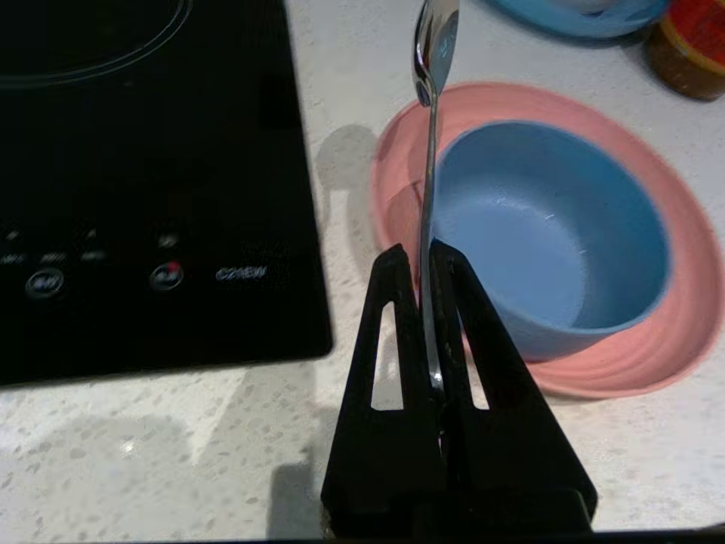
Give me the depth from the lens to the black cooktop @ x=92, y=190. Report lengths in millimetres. roughly 240 mm
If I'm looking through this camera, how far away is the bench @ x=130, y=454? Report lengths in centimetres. roughly 18.6 cm
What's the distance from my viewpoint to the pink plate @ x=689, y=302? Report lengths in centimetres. roughly 25.0 cm
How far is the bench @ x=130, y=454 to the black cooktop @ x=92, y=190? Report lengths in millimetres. roughly 128 mm
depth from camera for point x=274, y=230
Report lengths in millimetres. roughly 241 mm
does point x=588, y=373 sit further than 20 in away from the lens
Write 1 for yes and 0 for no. 0
